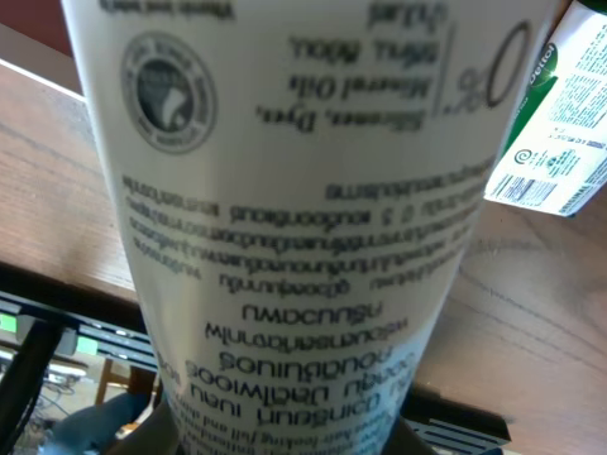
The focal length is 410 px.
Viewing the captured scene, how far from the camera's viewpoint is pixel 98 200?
24.7 cm

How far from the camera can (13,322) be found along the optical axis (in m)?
0.32

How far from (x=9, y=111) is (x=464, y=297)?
30.8 centimetres

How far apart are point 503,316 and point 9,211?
0.36 m

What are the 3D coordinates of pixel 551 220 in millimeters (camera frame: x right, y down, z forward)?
(144, -4, 248)

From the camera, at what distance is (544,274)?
0.28 m

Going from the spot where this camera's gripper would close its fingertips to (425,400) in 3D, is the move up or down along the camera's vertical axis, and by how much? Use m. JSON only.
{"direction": "down", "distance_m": 0.135}

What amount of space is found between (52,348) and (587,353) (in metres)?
0.43

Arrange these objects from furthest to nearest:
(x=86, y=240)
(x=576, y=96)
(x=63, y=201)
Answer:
(x=86, y=240) > (x=63, y=201) > (x=576, y=96)

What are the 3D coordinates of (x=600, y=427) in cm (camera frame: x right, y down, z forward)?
(30.7, 20.8, 44.7)

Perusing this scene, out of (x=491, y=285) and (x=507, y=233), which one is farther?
(x=491, y=285)

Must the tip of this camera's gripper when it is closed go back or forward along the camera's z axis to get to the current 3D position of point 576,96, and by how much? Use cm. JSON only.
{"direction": "forward", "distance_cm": 7.2}

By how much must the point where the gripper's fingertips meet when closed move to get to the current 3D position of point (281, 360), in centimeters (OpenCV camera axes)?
(0.4, -1.8, -4.4)

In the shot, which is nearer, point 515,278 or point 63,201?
point 63,201

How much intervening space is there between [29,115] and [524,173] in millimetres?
249

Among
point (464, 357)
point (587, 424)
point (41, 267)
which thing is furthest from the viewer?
point (587, 424)

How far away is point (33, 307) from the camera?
30.1 cm

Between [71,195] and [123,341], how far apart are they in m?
0.14

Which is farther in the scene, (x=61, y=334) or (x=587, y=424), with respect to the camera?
(x=587, y=424)

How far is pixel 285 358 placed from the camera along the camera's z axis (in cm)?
5.1

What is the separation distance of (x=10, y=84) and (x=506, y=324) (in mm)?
358

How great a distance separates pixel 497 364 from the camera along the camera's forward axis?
1.198 feet

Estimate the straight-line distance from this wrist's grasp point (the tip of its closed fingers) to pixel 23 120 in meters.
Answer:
0.20

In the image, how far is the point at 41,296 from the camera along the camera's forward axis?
30.1cm

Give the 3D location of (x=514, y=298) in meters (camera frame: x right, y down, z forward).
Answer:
(0.148, 0.051, 0.300)

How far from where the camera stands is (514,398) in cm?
41.0

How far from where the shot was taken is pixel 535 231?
25.5cm
